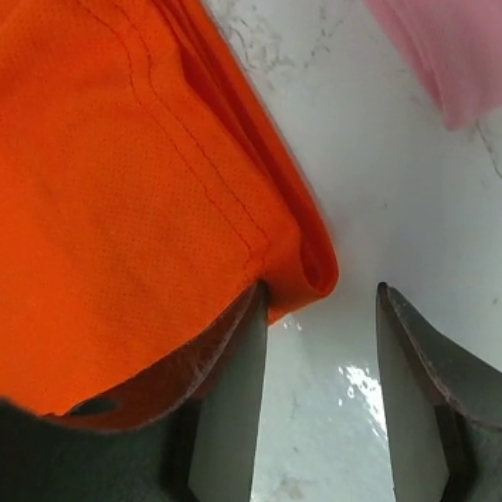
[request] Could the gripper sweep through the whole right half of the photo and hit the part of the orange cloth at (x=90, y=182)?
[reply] no
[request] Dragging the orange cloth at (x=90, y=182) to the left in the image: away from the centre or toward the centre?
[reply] away from the centre
